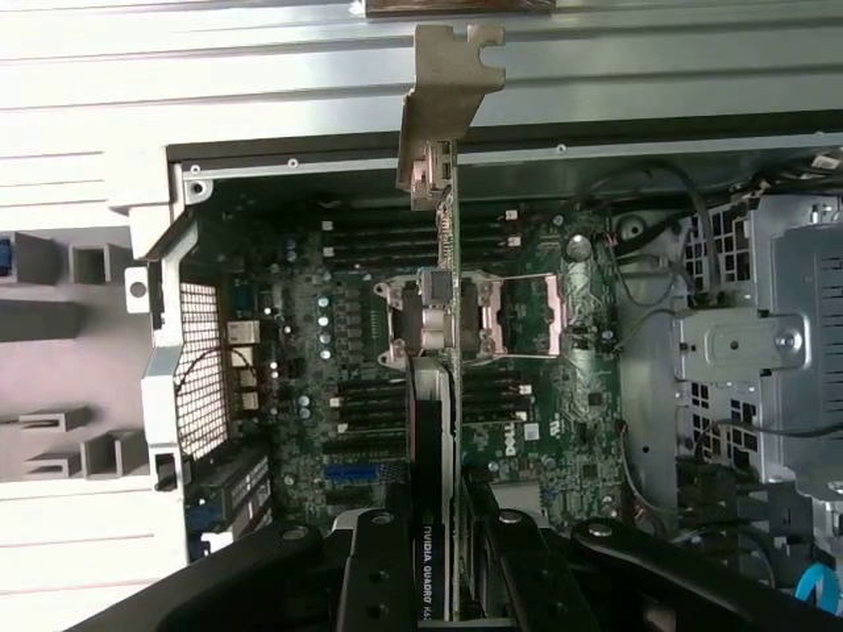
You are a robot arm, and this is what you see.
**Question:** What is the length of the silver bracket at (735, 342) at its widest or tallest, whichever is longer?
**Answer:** About 8.9 cm.

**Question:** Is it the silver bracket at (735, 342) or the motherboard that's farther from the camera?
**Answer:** The motherboard.

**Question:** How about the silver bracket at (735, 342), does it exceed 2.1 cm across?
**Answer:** Yes.

